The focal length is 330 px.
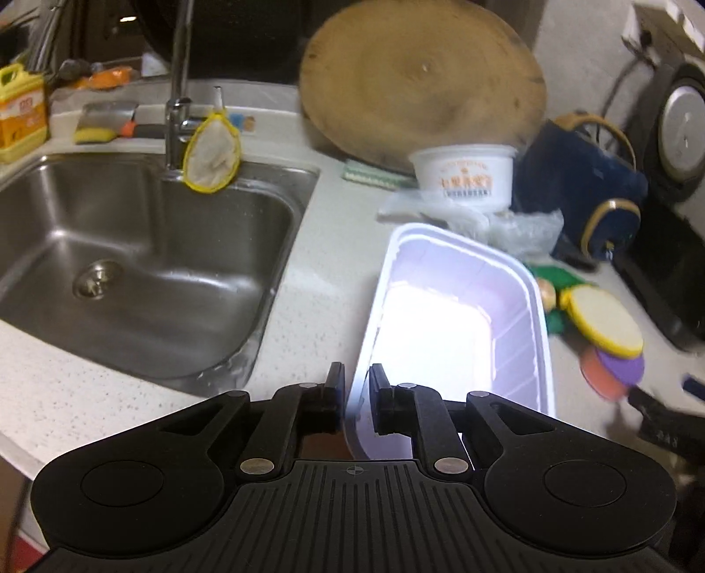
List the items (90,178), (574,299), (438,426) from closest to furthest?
(438,426) < (574,299) < (90,178)

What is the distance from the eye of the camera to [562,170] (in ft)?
1.188

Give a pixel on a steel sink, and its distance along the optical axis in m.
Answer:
(131, 273), 0.521 m

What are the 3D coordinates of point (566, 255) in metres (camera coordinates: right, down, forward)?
(0.316, -0.053, 0.415)

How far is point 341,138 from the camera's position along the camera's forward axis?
1.583 ft

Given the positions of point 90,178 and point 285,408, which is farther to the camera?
point 90,178

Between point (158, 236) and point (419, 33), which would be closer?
point (419, 33)

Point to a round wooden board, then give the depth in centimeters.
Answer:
(423, 84), 42.9 centimeters

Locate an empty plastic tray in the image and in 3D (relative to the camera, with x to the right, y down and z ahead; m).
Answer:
(458,326), at (0.079, 0.026, 0.237)

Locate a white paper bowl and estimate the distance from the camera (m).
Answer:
(463, 176), 0.343 m

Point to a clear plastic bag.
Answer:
(507, 225)

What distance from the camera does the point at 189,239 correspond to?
1.652ft

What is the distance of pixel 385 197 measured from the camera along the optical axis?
1.466 ft

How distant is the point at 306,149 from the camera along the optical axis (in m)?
0.540

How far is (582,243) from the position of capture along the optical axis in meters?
0.377

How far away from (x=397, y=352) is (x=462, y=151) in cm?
24.4

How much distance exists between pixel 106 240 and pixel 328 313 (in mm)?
579

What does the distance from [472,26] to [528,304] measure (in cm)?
46.4

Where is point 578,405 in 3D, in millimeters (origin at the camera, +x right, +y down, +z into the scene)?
(203, 103, 235)

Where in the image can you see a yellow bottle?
(21,115)

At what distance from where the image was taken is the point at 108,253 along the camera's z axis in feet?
1.753

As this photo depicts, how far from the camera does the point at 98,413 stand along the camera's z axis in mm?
151

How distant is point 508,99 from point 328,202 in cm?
33.9
